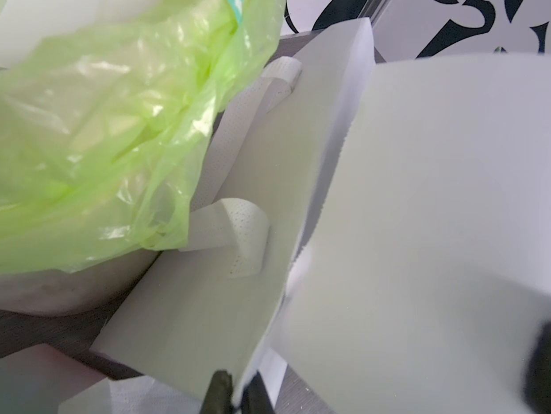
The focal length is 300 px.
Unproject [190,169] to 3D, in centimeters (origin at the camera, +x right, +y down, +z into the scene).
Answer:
(-2.8, -1.2, 9.5)

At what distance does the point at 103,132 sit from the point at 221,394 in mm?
70

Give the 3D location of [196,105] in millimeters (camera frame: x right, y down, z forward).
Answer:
(-23, -27, 84)

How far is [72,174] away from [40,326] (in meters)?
0.29

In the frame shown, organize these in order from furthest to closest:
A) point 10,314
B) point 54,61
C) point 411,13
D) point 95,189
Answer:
point 411,13 → point 10,314 → point 95,189 → point 54,61

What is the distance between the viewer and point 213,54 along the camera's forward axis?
85mm

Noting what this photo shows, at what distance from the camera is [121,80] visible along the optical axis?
63 millimetres

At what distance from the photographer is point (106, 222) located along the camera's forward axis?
87 millimetres

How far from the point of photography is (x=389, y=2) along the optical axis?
0.73 meters

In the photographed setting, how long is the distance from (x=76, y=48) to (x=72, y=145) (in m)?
0.02

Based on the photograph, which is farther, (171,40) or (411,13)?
(411,13)

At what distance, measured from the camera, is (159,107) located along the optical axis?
0.245 ft

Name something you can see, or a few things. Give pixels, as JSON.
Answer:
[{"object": "receipt", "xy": [464, 194]}]

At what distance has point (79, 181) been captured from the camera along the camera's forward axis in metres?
0.07

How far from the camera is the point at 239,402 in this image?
0.08 m

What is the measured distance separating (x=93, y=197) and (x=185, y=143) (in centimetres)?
3.0

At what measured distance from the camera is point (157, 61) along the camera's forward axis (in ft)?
0.23

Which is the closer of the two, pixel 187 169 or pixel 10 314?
pixel 187 169
